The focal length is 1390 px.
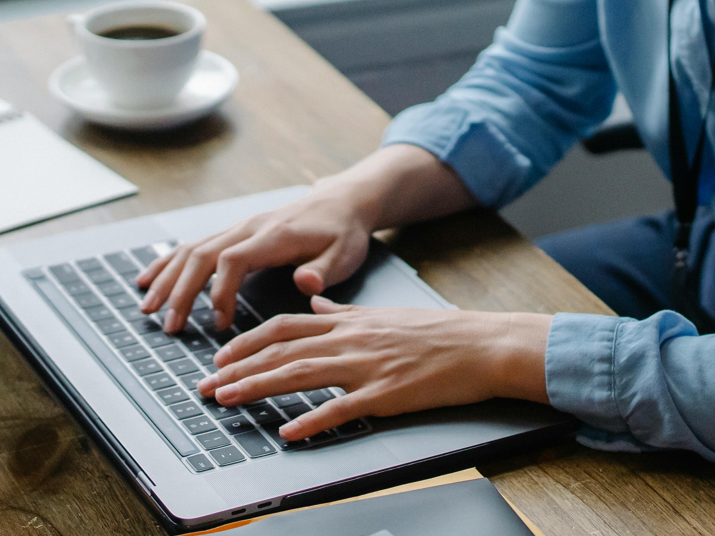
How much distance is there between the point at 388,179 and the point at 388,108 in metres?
0.77

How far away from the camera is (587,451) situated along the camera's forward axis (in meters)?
0.84

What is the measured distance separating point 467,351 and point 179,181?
1.31ft

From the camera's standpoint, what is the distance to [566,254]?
4.51ft

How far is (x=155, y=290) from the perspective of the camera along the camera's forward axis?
3.15 ft

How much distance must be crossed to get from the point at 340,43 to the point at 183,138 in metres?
0.62

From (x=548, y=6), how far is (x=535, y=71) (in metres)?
0.06

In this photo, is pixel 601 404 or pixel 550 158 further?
pixel 550 158

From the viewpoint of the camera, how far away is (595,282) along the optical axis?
4.37 feet

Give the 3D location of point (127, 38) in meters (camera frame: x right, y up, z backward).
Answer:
(-0.21, 0.21, -1.29)

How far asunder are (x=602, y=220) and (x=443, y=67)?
312 millimetres

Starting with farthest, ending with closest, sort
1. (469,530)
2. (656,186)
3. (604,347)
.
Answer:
(656,186)
(604,347)
(469,530)

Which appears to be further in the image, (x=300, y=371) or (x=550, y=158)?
(x=550, y=158)

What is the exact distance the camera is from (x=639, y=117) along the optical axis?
1263mm

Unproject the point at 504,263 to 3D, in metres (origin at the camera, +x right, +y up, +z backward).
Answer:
(0.11, 0.00, -1.06)

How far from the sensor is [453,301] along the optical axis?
1001 mm

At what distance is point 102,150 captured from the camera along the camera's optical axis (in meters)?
1.23

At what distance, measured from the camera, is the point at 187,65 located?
4.08ft

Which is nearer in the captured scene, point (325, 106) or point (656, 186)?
point (325, 106)

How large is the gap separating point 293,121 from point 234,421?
19.8 inches

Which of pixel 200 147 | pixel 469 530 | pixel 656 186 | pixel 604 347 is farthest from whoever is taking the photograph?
pixel 656 186

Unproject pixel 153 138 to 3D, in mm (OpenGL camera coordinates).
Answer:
(-183, 116, -1254)

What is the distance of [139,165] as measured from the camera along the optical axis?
1.21m
